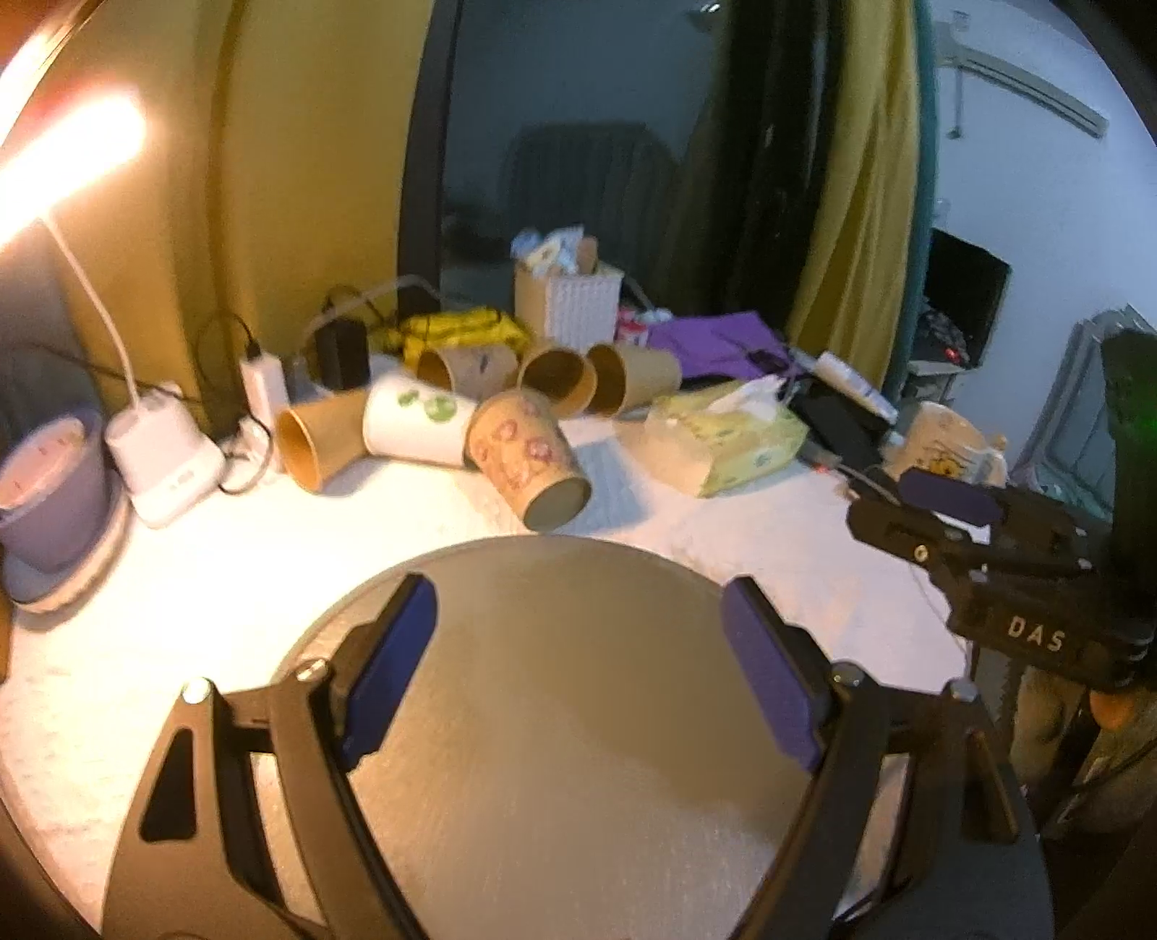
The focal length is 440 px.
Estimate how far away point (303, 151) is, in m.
0.246
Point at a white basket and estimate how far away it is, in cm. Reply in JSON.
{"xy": [572, 312], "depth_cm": 45.2}
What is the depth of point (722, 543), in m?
0.308
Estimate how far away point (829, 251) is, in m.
0.805
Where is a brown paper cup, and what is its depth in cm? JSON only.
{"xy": [515, 442], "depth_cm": 29.0}
